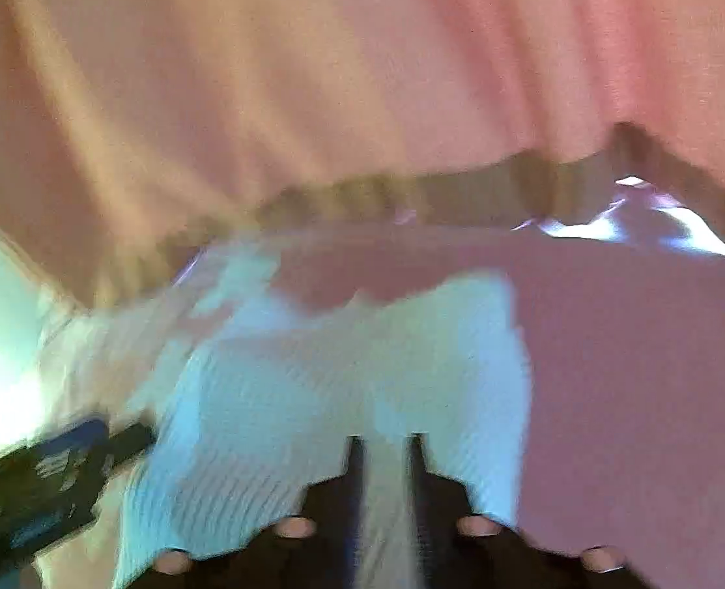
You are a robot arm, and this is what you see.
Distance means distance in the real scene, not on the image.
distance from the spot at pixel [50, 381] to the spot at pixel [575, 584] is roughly 612 mm
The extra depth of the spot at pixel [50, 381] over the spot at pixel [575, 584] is 371 mm.
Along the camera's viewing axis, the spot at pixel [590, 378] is 215 mm out.
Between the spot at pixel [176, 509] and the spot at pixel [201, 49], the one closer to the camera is the spot at pixel [176, 509].
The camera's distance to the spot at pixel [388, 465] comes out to 148 mm.
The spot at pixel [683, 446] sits 161 mm from the camera.
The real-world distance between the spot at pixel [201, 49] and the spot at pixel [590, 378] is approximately 373 mm.
